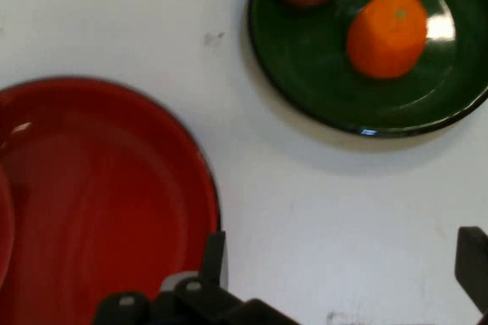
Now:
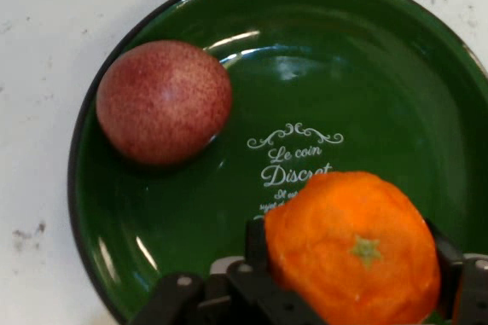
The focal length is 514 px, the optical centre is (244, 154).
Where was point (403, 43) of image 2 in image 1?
out of view
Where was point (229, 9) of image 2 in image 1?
out of view
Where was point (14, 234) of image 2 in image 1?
[203, 37]
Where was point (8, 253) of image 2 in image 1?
[198, 46]
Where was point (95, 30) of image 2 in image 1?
out of view
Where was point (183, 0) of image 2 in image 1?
out of view
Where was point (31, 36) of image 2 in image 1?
out of view
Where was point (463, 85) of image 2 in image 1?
out of view
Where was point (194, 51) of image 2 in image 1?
out of view
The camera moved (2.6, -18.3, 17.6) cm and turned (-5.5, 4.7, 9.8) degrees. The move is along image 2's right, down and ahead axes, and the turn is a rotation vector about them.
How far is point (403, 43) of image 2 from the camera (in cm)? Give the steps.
Same point in image 1: out of view, so can't triangulate
Estimated depth ≈ 29.5 cm
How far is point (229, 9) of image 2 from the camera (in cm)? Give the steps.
Same point in image 1: out of view, so can't triangulate
Estimated depth ≈ 29.2 cm
